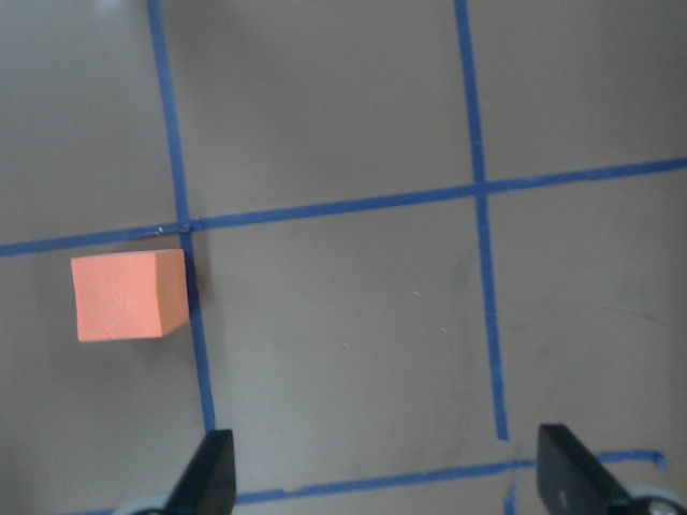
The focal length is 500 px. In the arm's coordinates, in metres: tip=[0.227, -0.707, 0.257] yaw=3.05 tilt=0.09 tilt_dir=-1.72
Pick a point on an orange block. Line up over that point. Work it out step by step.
Orange block: at (130, 292)
Going straight down, the gripper lands at: (362, 325)
Offset right in the image ≈ -0.162 m
Offset up in the image ≈ 0.037 m
Image right, in the arm's axes = (cos(yaw), sin(yaw)) = (cos(3.05), sin(3.05)) = (-0.996, 0.091)
Image up, in the arm's axes = (-sin(yaw), cos(yaw)) = (-0.091, -0.996)
Move = offset right · image right + offset up · image up = -0.162 · (-0.996, 0.091) + 0.037 · (-0.091, -0.996) = (0.158, -0.052) m
Target = tip + move = (0.227, -0.707) + (0.158, -0.052) = (0.385, -0.759) m
Distance to move = √(0.158² + (-0.052)²) = 0.166 m
Already lined up (within 0.02 m)? 0.166 ≥ 0.02, so no
